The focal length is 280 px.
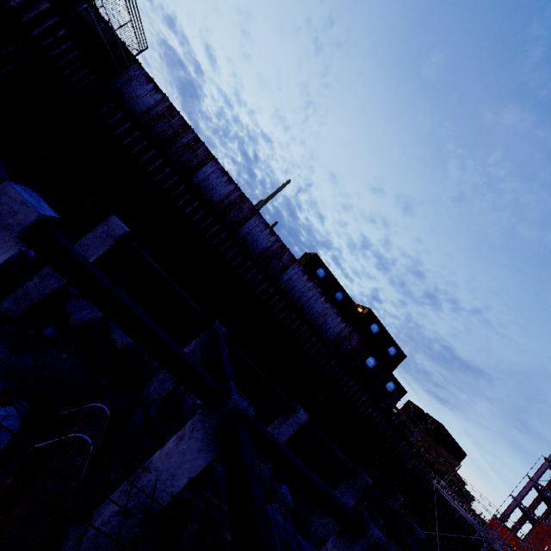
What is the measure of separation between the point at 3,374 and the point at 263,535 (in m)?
8.19

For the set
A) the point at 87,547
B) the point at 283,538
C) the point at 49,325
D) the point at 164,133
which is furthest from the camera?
the point at 164,133

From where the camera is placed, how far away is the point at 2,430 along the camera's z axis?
5.78 metres

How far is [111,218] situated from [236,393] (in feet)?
22.7

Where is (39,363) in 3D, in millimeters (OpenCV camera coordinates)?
(-6876, 2568, 8016)

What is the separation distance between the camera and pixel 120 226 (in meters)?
8.88

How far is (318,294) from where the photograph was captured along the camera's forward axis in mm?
18812

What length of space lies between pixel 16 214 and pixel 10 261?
681 centimetres

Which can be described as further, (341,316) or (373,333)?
(373,333)

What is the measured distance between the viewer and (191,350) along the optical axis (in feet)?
32.5

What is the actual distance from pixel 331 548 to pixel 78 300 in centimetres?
1051

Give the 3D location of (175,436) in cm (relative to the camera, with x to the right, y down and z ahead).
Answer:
(-204, 328, 559)

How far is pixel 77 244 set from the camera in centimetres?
861

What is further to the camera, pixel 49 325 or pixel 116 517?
pixel 49 325

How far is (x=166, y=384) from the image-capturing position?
32.1ft

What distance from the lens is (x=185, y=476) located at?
517cm

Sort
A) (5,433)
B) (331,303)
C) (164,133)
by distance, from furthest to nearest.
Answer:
(331,303), (164,133), (5,433)

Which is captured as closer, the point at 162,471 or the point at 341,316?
the point at 162,471

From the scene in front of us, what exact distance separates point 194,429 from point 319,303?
1441cm

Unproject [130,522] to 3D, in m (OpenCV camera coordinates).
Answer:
(-2.63, 4.47, 4.99)

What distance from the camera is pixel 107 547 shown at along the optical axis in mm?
4930

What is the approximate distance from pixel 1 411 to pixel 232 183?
549 inches

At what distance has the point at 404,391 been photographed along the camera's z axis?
71.4 ft
